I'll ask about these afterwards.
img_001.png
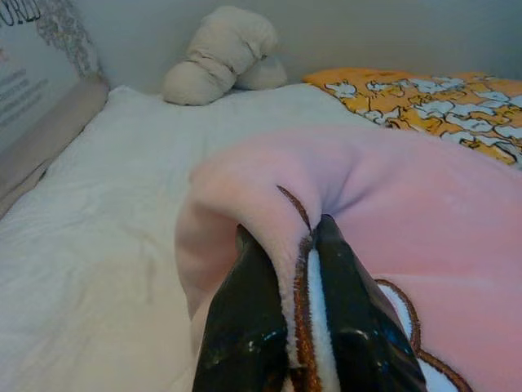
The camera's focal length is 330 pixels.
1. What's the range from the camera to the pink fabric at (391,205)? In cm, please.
Maybe 12.2 centimeters.
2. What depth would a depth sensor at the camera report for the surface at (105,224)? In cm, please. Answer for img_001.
It's 52.9 centimeters away.
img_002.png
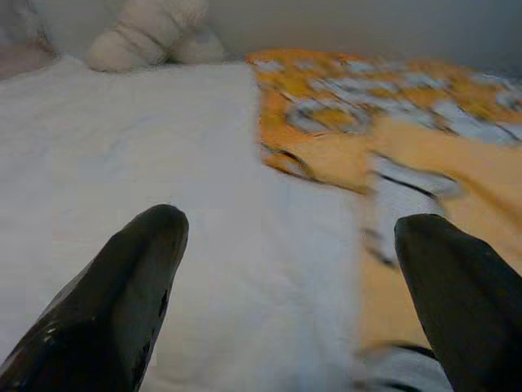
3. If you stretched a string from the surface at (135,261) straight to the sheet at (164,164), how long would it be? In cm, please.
Estimated: 44.2 centimeters.
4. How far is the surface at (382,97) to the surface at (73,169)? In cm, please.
roughly 67.4 centimeters
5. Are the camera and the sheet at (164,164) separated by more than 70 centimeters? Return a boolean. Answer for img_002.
false
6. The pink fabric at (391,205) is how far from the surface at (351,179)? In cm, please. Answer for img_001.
Straight line: 1.8 centimeters.
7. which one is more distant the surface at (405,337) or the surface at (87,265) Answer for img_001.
The surface at (87,265) is deeper.
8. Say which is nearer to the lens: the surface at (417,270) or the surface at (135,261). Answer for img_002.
The surface at (135,261) sits closer.
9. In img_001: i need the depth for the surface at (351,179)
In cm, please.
Estimated at 12.0 centimeters.
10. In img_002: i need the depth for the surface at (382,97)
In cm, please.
That's 79.8 centimeters.
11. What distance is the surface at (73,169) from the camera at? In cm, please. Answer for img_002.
It's roughly 47.5 centimeters from the lens.
